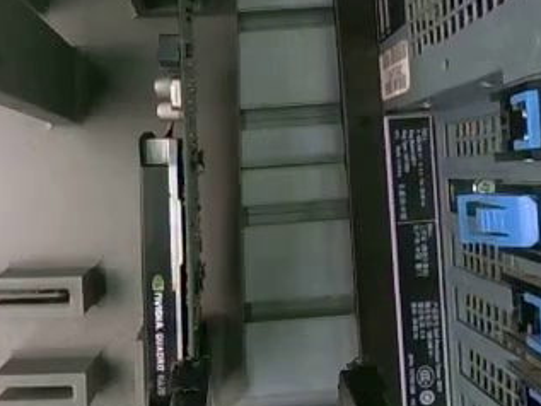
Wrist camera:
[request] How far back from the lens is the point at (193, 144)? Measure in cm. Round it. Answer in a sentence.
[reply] The point at (193, 144) lies at roughly 21 centimetres from the camera.
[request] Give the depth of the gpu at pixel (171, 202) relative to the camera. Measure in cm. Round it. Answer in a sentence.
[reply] In camera coordinates, the gpu at pixel (171, 202) has a depth of 19 centimetres.
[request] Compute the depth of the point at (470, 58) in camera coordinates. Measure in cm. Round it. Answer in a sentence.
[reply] The camera sees the point at (470, 58) at a depth of 17 centimetres.
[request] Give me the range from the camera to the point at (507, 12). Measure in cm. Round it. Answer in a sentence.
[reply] Measured from the camera, the point at (507, 12) is 15 centimetres away.
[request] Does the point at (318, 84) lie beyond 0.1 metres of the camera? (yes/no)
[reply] Yes.
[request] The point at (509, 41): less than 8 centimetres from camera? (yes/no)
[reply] No.
